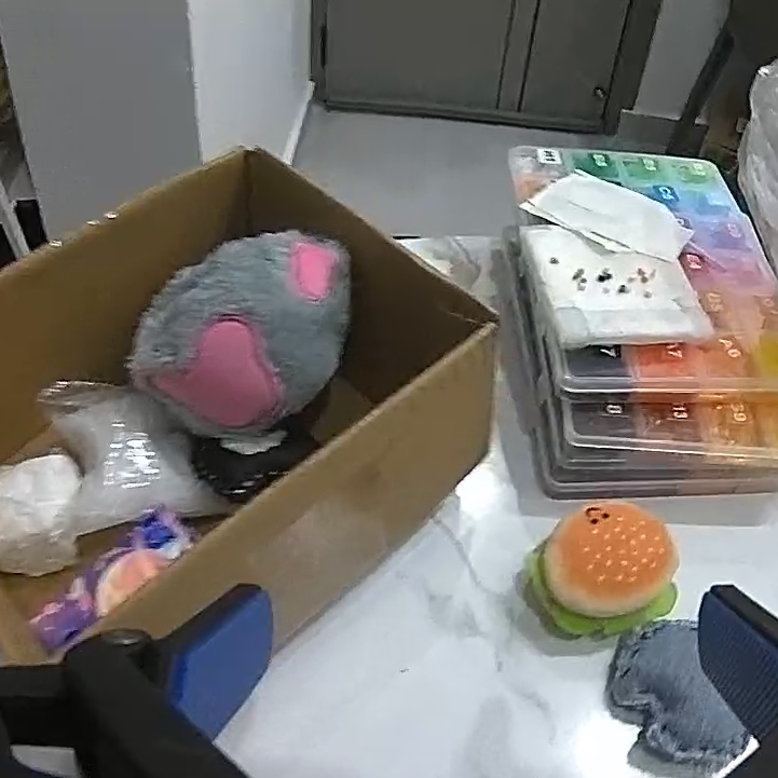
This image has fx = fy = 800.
Passing an item from the spot of the plush hamburger to the spot of the grey plush toy, which image direction does it move: right or left?
Left.
To carry the plush hamburger over to the grey plush toy, should the arm head toward the right side of the frame?
No.
If the photo is trimmed a little at a time from the bottom, which of the plush hamburger or the grey plush toy gets cut off first?
The plush hamburger.
